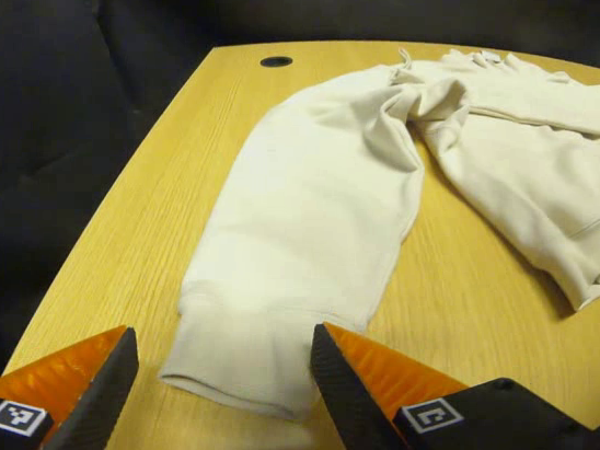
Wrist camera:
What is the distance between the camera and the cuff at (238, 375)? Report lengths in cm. Depth: 15.3 centimetres.
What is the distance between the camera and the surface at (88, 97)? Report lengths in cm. Depth: 55.9 centimetres.
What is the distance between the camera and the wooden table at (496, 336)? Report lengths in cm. Depth: 16.7 centimetres.
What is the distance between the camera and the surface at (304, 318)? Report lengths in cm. Depth: 17.8 centimetres.
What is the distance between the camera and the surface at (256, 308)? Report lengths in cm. Depth: 18.3 centimetres.
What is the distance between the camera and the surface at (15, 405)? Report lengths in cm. Depth: 5.8 centimetres.
